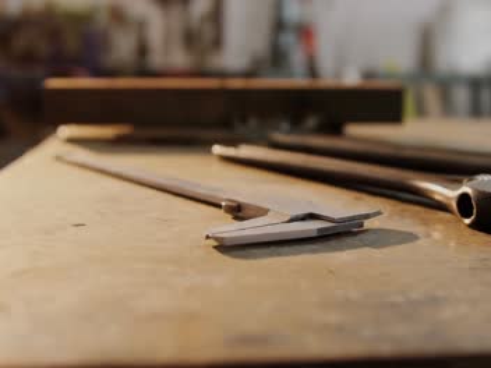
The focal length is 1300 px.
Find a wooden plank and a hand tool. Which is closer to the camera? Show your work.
Wooden plank: pixel (218, 101), depth ≈ 145.4 cm
Hand tool: pixel (444, 190), depth ≈ 91.7 cm
Depths: 91.7 < 145.4
Answer: hand tool
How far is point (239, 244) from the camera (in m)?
0.810
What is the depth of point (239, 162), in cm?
119.0
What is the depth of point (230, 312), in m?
0.684
